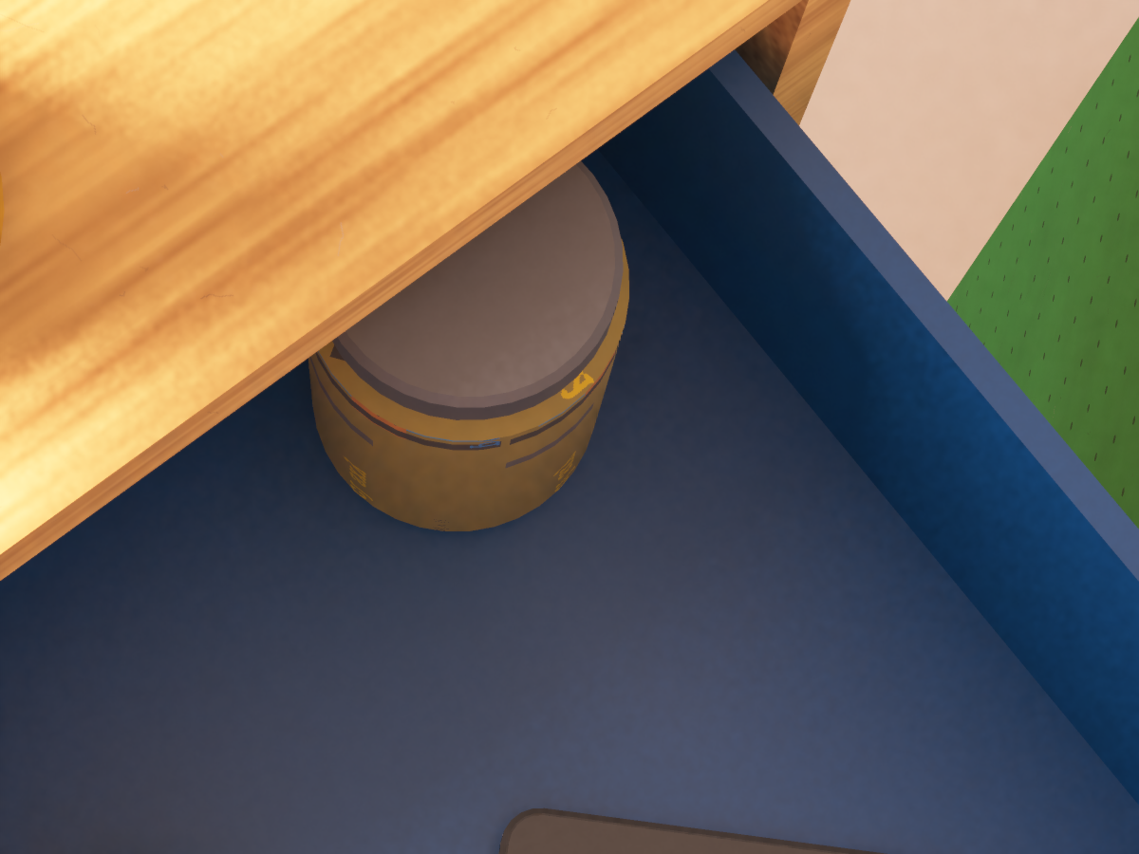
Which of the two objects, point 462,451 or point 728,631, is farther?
point 728,631

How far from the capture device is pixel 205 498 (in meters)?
0.72

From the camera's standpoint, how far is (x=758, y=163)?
649 mm

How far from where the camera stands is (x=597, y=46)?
1.922 feet

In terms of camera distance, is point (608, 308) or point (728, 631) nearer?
point (608, 308)

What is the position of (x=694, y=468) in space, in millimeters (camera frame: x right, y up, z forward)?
(34, -11, 729)

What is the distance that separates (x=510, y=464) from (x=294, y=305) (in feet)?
0.33

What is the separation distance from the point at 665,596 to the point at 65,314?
0.707ft

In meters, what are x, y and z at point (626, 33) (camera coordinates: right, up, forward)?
(0.012, 0.085, 0.587)

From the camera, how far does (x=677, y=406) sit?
0.73 m

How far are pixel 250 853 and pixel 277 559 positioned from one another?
0.08 meters

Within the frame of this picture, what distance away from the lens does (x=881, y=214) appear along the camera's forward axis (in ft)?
7.00

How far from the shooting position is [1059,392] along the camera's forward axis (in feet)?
3.63

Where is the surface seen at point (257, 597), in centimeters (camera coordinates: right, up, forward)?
(-8.2, -4.5, 71.2)

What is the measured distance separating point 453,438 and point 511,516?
0.09 m

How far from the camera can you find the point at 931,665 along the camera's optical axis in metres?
0.72

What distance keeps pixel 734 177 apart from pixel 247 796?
202 millimetres

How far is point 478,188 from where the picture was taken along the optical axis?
57.6cm

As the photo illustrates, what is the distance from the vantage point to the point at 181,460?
0.72m

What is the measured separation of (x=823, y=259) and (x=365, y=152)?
0.431 feet
